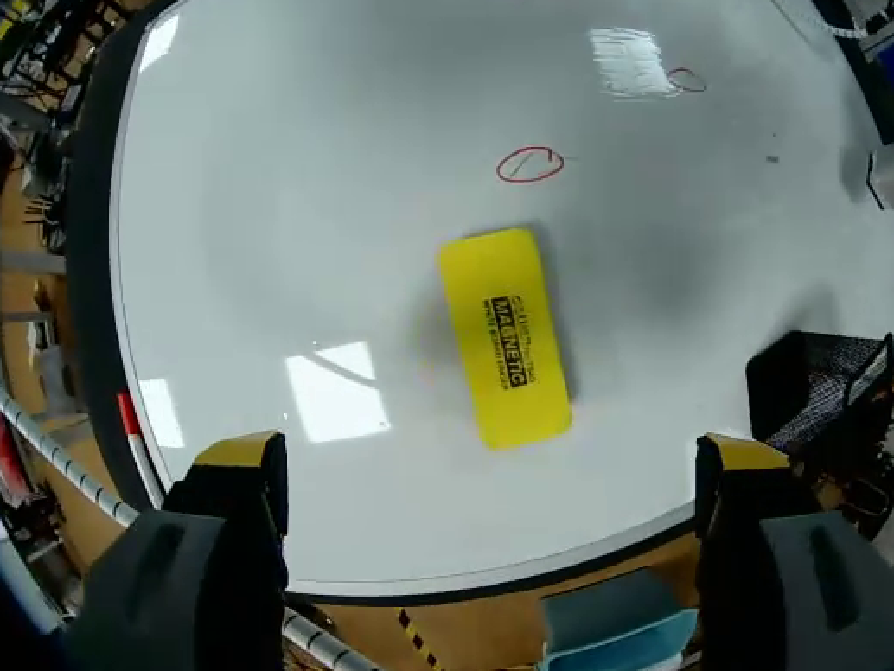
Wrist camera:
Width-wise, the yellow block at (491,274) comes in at 0.05 m.
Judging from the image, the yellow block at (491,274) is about 0.11 m long.
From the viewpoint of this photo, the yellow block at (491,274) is 0.18 m away.
